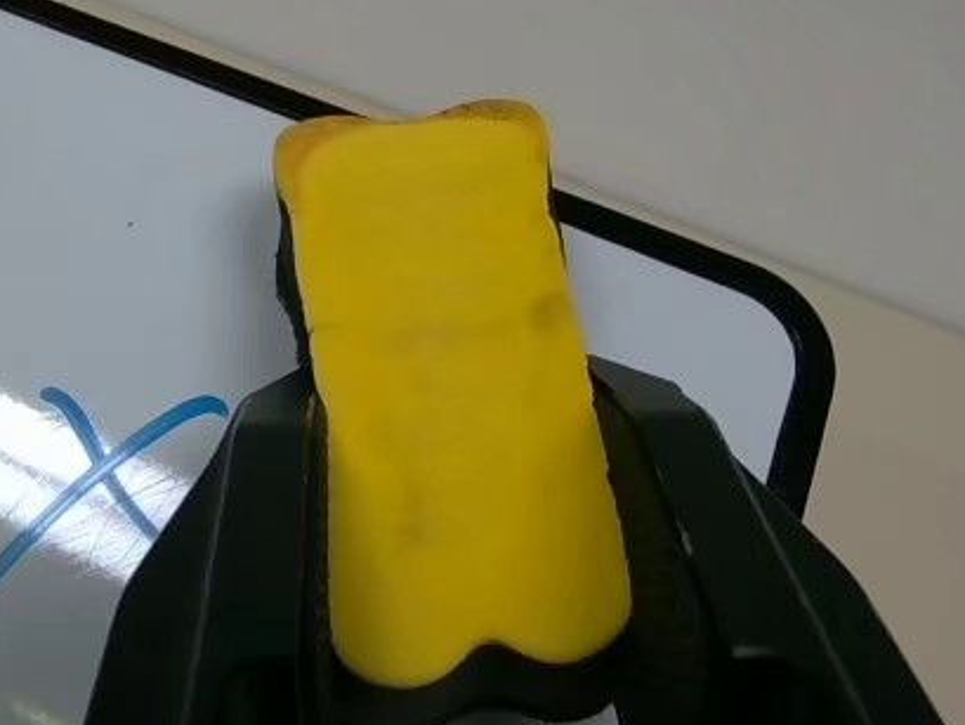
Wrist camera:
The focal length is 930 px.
Input: Depth estimate for the cross, please.
a. 0.121 m b. 0.173 m
Output: a
Input: Estimate depth: the eraser.
a. 0.087 m b. 0.175 m
Output: a
Input: Planning a pinch grasp: is the eraser narrower than the 0.01 m finger gap?
a. No b. Yes
Output: a
